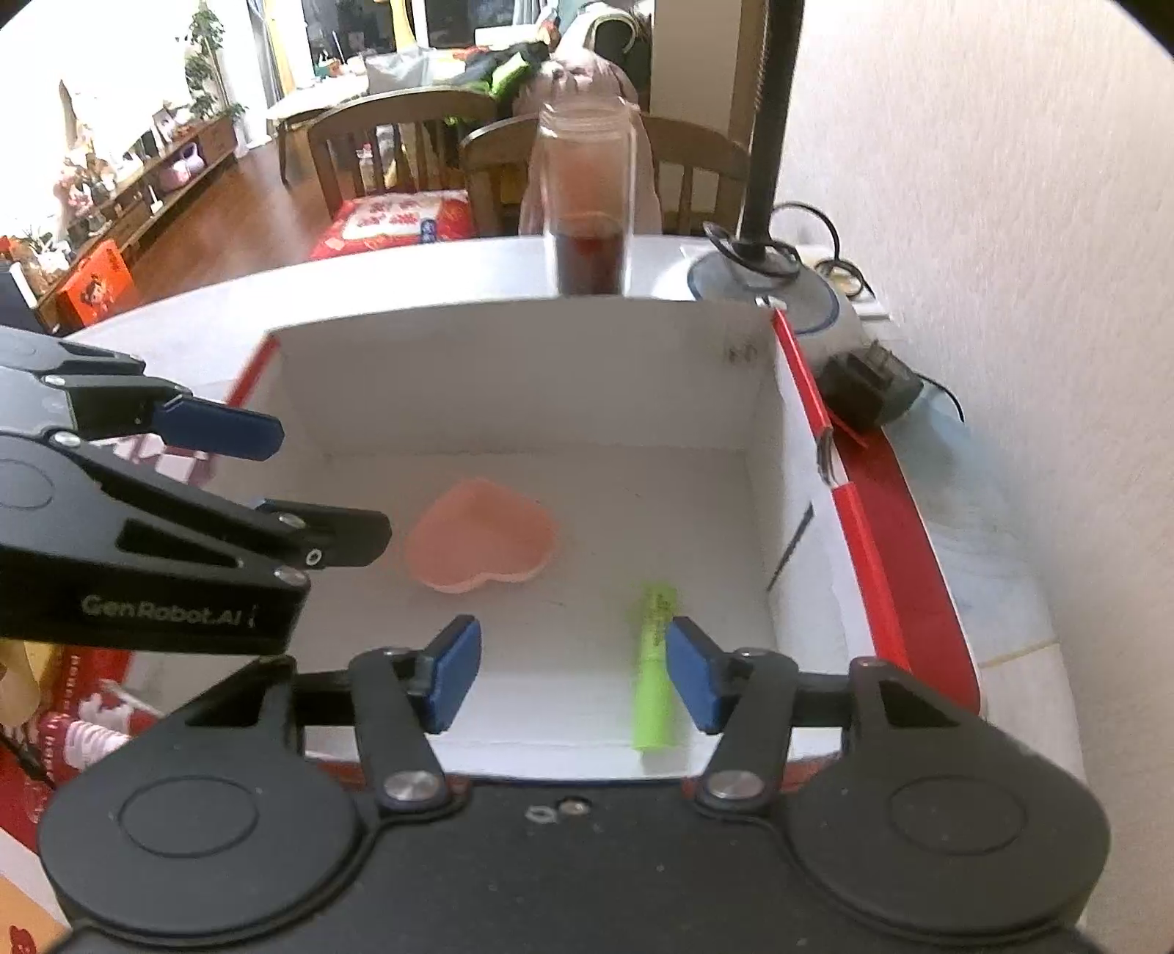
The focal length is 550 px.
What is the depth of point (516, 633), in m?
0.268
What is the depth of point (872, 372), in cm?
32.1
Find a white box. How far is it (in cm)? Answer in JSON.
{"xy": [529, 382], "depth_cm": 29.9}
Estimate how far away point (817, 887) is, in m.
0.039
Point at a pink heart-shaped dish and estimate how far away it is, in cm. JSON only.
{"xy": [485, 536], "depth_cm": 27.9}
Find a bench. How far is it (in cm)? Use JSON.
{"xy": [221, 294], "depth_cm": 48.9}
